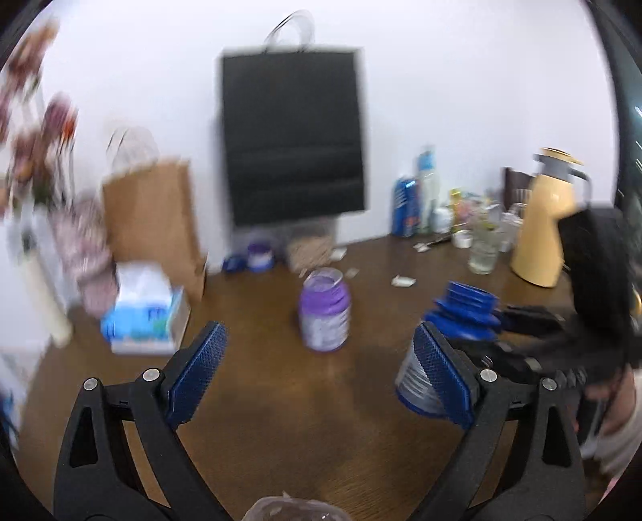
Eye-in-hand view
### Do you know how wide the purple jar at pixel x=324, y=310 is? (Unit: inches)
around 2.5 inches

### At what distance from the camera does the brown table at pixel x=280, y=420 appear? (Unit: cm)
around 21.7 centimeters

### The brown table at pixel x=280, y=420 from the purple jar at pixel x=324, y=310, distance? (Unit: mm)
around 138 millimeters

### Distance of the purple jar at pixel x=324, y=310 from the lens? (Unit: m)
around 0.285 meters

